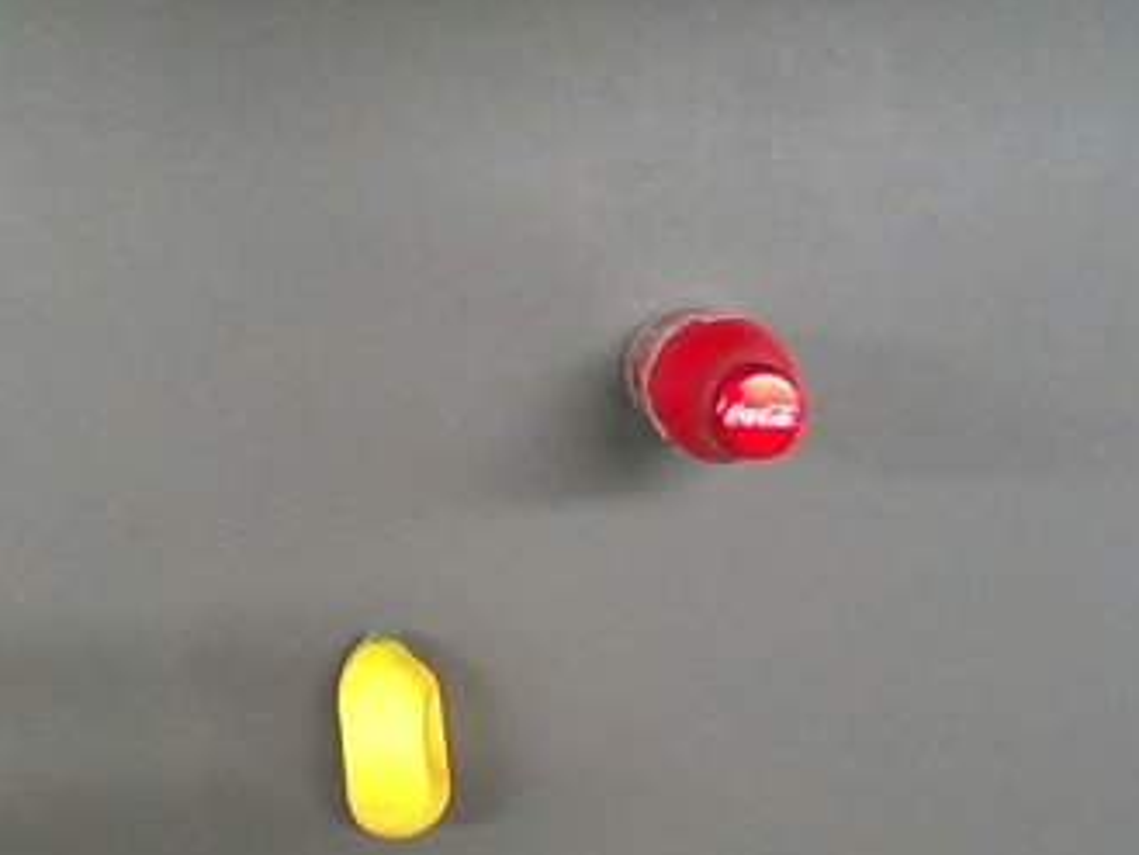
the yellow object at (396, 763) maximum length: 82 mm
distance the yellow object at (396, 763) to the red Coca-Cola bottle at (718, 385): 208 mm
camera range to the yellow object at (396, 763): 551 mm
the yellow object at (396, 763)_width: 42 mm
